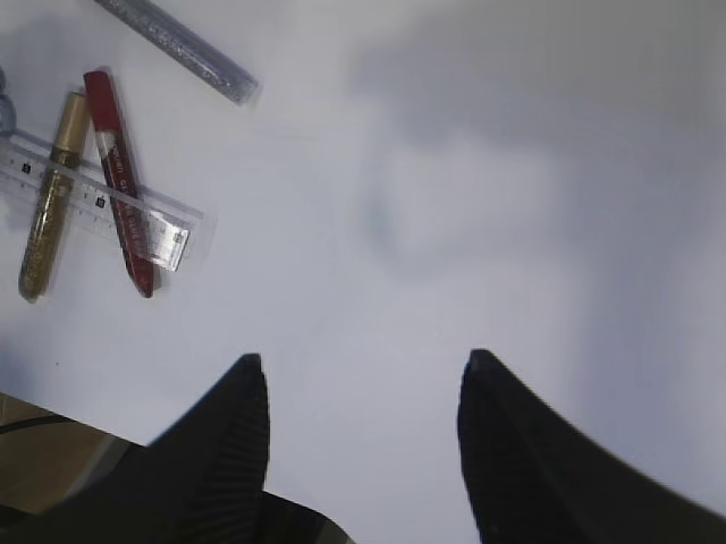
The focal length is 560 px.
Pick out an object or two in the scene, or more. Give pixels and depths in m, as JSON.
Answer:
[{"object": "glue sticks", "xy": [119, 175], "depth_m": 0.317}]

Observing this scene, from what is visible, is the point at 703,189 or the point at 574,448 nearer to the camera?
the point at 574,448

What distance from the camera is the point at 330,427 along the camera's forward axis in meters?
0.327

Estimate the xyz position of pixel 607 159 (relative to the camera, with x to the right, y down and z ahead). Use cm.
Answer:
(11.9, -4.5, 27.6)

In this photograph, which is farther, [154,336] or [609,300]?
[154,336]

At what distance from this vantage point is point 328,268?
12.30 inches

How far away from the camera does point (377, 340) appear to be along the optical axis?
1.029 ft

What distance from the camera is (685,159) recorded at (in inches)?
10.61

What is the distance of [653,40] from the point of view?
265mm

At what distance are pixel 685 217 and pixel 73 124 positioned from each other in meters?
0.328

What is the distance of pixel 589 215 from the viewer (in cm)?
28.2

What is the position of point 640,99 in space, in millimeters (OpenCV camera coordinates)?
(132, -73, 269)

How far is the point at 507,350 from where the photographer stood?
300 millimetres

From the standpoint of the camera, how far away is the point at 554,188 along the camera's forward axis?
0.283 m

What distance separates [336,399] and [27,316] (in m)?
0.204

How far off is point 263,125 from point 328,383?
151 mm
